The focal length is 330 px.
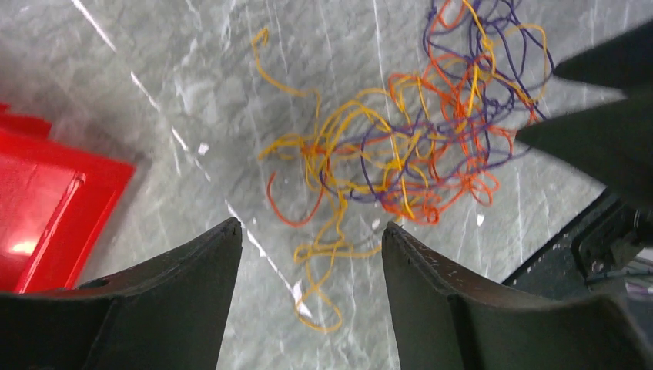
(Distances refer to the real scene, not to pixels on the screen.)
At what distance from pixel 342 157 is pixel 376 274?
0.337ft

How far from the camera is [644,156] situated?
0.150 metres

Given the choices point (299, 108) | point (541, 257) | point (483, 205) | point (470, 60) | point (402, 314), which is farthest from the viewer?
point (541, 257)

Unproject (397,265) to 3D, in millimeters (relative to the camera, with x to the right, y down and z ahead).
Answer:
(25, 27, 116)

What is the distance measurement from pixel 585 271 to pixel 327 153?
31.6 centimetres

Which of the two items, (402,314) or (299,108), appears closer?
(402,314)

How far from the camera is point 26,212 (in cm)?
19.3

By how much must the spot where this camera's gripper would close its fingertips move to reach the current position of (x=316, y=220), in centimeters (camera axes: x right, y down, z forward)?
(-0.1, 0.8, 10.4)

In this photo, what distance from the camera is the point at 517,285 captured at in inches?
13.04

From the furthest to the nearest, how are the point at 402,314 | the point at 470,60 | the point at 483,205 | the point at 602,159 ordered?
the point at 483,205 > the point at 470,60 > the point at 602,159 > the point at 402,314

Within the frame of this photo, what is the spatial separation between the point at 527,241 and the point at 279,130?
267 mm

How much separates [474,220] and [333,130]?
0.518ft

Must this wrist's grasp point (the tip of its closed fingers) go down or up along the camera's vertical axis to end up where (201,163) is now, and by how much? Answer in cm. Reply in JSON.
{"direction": "up", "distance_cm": 3.4}

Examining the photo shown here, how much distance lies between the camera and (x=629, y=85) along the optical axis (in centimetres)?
20.7

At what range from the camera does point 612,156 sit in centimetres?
15.9

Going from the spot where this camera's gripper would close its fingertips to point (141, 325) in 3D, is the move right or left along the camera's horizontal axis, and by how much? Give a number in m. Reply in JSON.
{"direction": "left", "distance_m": 0.032}

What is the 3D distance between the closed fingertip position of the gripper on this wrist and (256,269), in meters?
0.113

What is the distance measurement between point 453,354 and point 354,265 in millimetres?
205

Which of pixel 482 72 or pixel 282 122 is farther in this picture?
pixel 482 72

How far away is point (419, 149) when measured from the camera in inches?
10.75

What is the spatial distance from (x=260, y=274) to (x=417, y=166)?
0.151m

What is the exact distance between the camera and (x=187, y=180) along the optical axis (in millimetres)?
221

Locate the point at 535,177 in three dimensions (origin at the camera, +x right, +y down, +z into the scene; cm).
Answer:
(20.3, -0.9, 31.9)

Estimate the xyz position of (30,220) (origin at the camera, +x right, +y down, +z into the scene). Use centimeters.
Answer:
(-17.5, 2.0, 19.5)

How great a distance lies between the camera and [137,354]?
0.221ft

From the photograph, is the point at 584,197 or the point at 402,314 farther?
the point at 584,197

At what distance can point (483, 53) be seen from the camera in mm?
280
